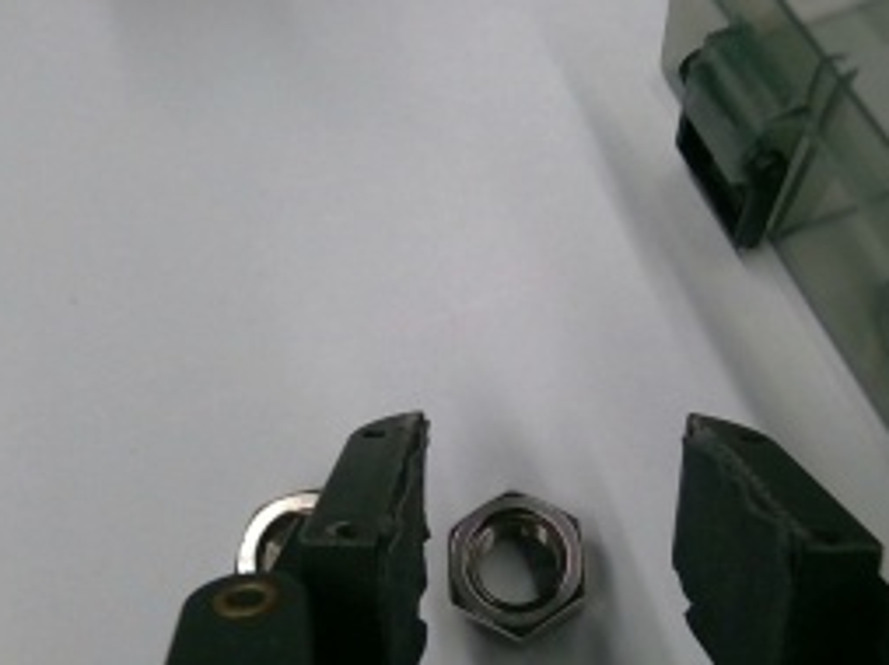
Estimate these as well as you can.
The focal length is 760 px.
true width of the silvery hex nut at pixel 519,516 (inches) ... 0.8
